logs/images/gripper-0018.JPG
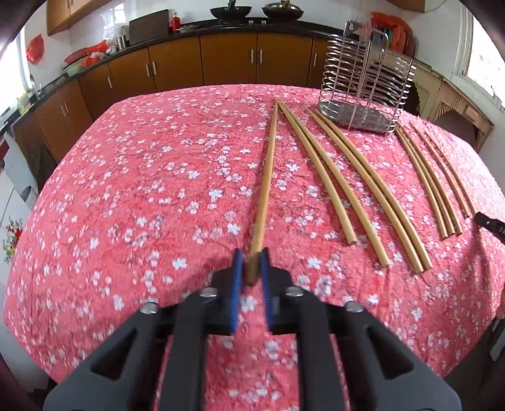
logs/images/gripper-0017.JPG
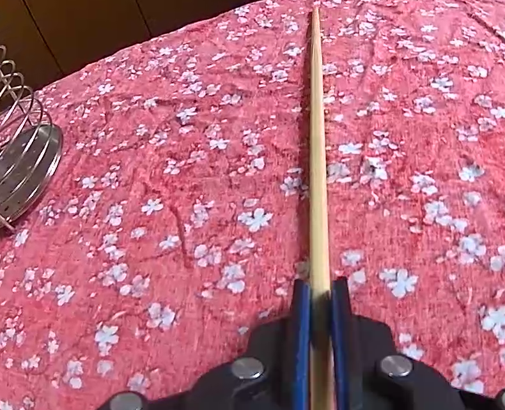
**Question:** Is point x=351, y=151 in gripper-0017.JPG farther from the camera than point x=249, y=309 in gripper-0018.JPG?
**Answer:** yes

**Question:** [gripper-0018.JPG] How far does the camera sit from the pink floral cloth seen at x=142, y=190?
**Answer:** 16.3 cm

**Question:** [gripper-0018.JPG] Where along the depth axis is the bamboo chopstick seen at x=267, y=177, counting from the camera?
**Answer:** 17.0 cm

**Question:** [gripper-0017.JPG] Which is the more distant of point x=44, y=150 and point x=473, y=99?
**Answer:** point x=44, y=150

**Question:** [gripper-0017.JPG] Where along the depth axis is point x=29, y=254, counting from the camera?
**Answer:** 18.3 cm

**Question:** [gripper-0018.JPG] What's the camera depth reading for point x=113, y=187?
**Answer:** 16.6 cm

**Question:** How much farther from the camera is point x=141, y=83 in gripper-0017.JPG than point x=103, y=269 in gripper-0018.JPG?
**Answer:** 14.1 cm

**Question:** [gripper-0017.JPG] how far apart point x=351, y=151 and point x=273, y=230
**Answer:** 5.0 cm

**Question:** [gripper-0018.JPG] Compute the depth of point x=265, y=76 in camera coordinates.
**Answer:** 113.2 cm

